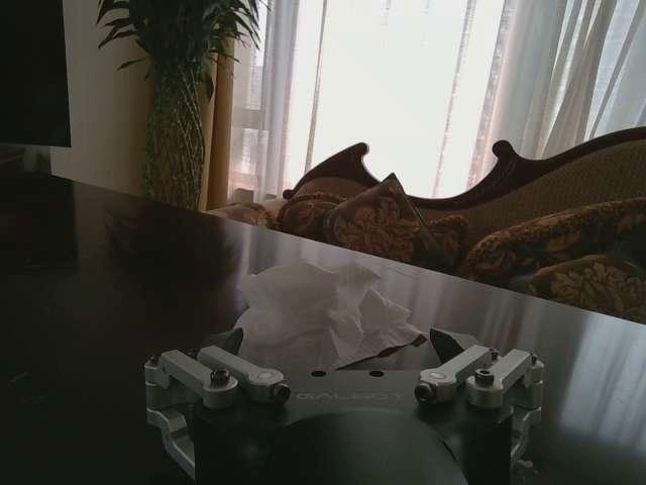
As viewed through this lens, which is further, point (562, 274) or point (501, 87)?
point (501, 87)

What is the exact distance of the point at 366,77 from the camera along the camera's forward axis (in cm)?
214.5

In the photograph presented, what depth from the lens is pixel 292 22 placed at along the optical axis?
2.264 m

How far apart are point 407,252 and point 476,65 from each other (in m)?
1.222

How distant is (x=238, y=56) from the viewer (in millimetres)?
2485

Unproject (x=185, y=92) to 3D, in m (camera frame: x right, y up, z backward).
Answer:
(-0.630, 0.720, -1.845)

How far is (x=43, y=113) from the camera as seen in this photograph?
1.890 metres

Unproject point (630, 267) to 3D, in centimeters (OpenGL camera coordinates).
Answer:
(81.9, -5.9, -102.3)

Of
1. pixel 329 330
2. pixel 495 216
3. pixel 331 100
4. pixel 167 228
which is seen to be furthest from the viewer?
pixel 331 100

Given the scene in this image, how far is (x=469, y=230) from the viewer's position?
1349 millimetres

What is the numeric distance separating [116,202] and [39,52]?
185.7cm

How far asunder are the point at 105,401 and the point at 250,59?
263.8 centimetres

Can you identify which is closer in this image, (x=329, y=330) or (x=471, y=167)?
(x=329, y=330)

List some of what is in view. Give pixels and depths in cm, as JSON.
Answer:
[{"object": "crumpled white paper wad", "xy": [323, 314], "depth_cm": 21.6}, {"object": "glossy black bench", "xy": [112, 304], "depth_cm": 25.6}]

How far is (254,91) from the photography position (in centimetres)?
252.0

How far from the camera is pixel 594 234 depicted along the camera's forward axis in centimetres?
111.9

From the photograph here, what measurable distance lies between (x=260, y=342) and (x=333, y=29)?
7.640ft

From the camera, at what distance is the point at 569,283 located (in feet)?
3.398
